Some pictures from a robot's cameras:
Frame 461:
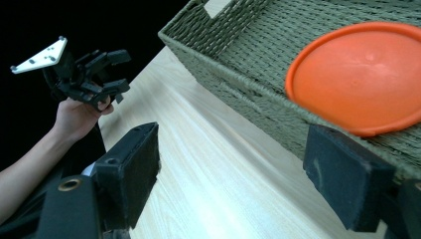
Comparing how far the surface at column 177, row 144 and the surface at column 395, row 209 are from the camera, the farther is the surface at column 177, row 144.
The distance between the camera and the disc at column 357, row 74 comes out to 24.1 cm.
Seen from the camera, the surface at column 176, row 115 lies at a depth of 41.3 cm.
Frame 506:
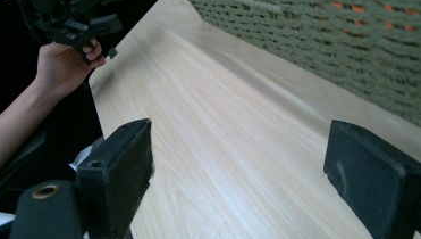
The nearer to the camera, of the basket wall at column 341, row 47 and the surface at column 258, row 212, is the basket wall at column 341, row 47.
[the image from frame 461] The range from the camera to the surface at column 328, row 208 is 20.7 cm.
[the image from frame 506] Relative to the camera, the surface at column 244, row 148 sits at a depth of 23.6 cm.
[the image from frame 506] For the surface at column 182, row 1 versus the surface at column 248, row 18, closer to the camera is the surface at column 248, row 18.
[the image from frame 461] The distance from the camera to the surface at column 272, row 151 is 26.8 cm.
